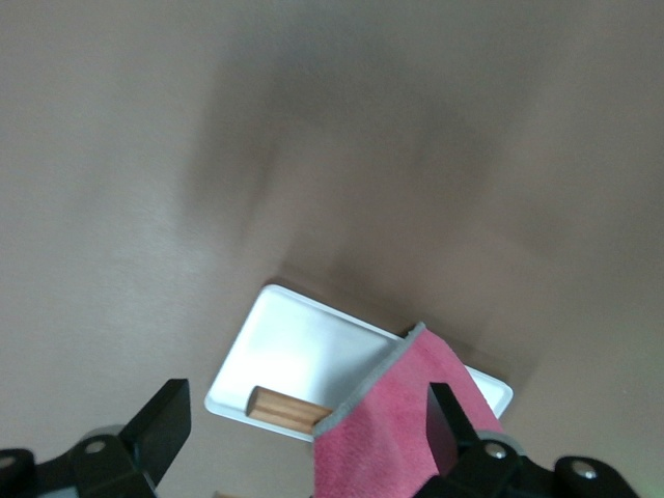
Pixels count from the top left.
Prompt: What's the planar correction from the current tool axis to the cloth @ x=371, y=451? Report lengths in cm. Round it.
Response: Right: 3 centimeters and down: 4 centimeters.

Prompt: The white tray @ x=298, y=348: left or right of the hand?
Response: Left.

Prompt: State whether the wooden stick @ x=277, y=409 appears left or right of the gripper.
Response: Left.

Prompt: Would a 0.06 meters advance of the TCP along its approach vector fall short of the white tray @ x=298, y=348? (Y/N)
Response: Y.

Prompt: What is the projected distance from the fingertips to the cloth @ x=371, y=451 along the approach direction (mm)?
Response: 35 millimeters.

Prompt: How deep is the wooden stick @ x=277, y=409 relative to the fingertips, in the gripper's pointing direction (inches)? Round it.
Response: 5 inches.

